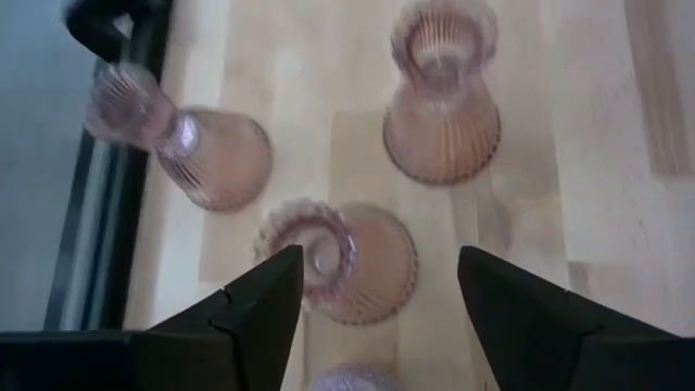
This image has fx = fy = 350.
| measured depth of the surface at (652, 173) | 0.18 metres |
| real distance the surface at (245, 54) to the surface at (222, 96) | 0.04 metres |
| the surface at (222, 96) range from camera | 0.26 metres |
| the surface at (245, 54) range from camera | 0.26 metres |
